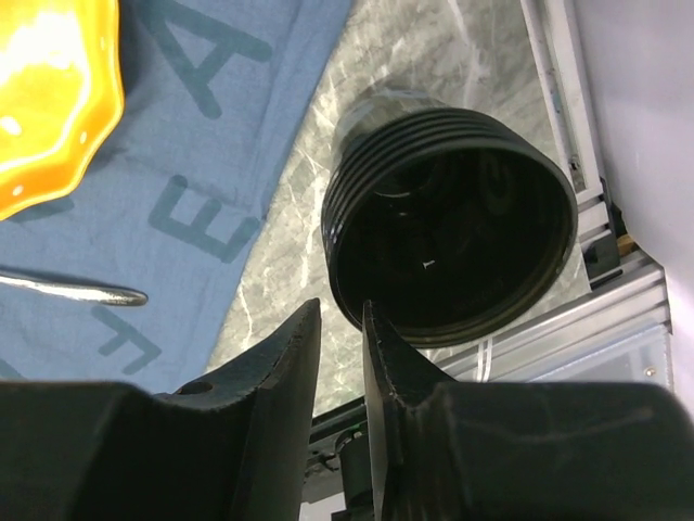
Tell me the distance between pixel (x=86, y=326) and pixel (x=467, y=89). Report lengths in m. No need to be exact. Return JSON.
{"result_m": 0.29}

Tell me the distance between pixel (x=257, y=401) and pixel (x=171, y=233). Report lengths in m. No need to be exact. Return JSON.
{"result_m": 0.22}

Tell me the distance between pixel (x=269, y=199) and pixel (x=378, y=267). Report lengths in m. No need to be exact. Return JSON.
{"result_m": 0.09}

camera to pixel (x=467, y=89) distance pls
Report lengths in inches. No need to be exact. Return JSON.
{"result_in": 9}

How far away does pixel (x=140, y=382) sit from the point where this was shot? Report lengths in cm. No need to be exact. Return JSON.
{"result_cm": 32}

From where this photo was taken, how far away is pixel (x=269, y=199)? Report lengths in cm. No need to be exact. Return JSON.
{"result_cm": 26}

